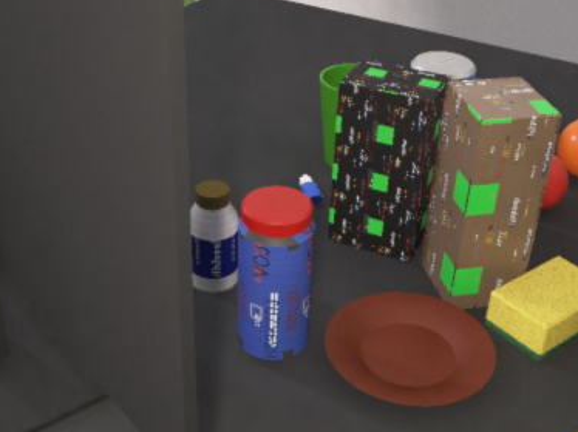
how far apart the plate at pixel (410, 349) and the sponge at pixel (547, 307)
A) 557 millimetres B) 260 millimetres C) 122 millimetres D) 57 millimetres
C) 122 millimetres
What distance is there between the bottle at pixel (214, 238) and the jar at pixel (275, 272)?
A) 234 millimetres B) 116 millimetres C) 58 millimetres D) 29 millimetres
B) 116 millimetres
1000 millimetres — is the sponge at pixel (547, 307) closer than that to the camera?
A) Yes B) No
A) Yes
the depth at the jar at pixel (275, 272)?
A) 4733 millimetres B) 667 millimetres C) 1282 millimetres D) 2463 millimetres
B) 667 millimetres
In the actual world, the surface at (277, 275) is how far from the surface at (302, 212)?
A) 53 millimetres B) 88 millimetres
A) 53 millimetres
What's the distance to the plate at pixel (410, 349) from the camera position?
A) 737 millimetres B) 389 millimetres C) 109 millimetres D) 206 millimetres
A) 737 millimetres
